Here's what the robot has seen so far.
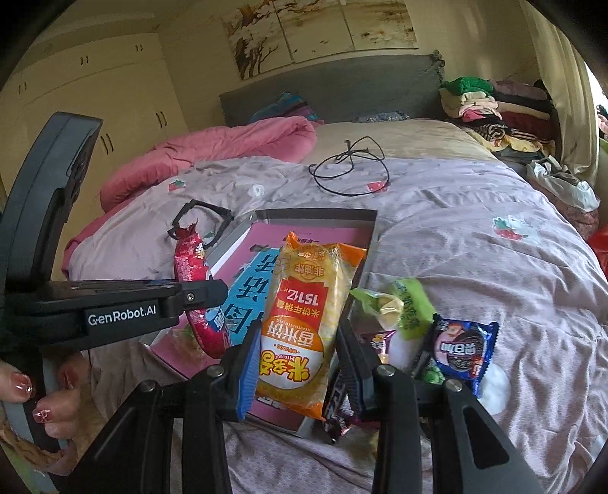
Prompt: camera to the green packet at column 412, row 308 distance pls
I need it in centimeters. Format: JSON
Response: {"result_cm": 21.1}

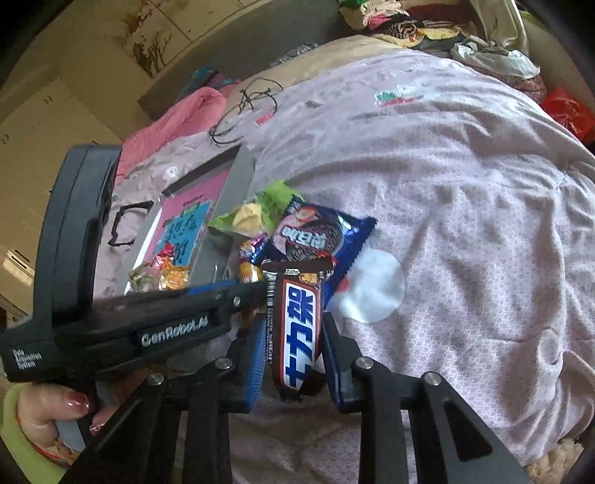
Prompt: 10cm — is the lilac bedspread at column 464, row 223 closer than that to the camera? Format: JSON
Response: {"result": false}

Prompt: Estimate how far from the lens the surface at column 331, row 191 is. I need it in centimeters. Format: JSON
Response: {"result_cm": 18.1}

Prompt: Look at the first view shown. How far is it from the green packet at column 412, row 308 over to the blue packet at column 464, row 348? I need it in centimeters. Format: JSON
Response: {"result_cm": 6.9}

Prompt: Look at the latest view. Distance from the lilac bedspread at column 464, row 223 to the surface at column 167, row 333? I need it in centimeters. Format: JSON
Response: {"result_cm": 17.8}

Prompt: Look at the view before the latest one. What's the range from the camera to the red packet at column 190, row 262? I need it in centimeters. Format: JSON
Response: {"result_cm": 14.8}

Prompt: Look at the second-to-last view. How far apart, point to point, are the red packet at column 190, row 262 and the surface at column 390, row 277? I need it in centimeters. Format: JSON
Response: {"result_cm": 21.3}

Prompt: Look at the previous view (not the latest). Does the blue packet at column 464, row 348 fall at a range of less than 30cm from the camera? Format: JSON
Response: {"result": true}

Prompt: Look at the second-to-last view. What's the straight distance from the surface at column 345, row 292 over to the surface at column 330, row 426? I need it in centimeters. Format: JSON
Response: {"result_cm": 11.1}

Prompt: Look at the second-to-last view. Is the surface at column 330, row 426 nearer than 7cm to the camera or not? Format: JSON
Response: {"result": false}

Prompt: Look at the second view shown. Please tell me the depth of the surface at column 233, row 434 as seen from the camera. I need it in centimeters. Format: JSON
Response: {"result_cm": 13.1}

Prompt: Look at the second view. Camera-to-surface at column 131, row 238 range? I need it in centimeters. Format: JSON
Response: {"result_cm": 44.1}

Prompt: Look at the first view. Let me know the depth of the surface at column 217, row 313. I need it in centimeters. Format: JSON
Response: {"result_cm": 15.9}

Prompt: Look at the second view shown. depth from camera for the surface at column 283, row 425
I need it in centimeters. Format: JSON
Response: {"result_cm": 11.8}

